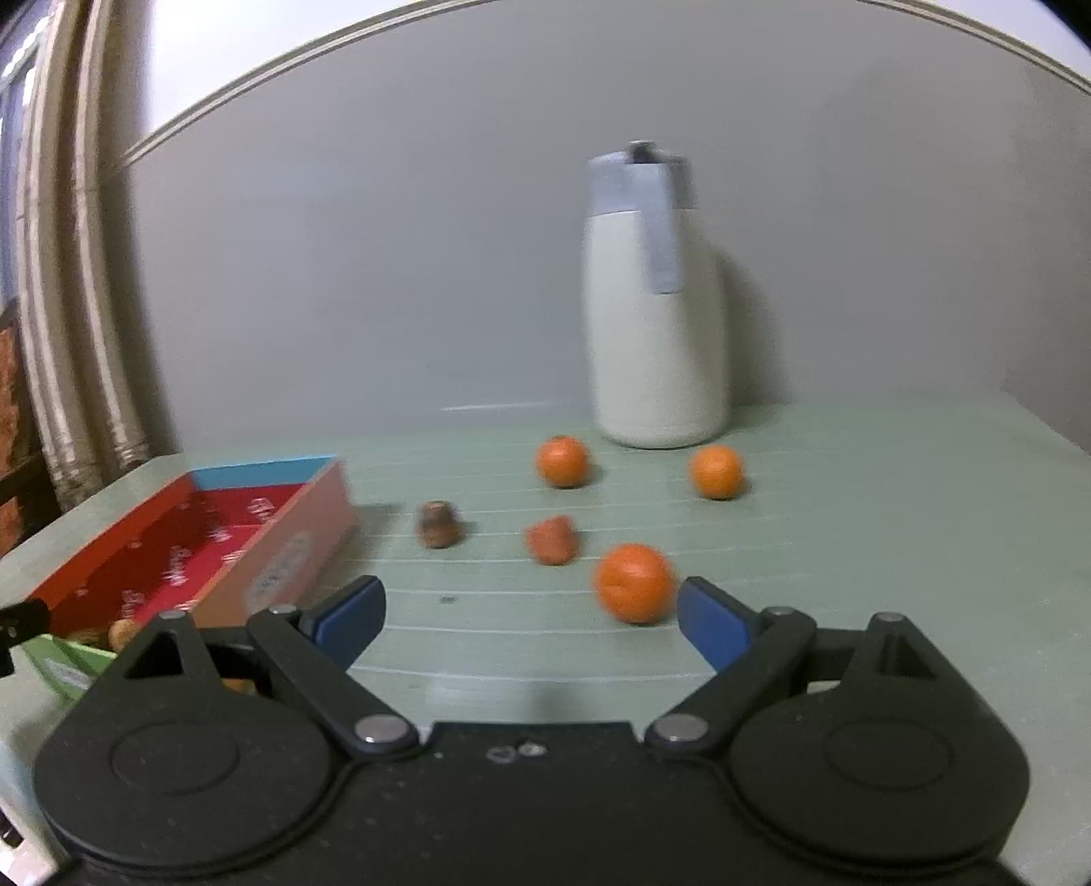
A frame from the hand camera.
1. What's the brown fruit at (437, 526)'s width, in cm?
Something like 3.1 cm.
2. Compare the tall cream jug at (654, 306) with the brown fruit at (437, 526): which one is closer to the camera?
Pretty sure it's the brown fruit.
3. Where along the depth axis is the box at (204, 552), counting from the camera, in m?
0.353 m or so.
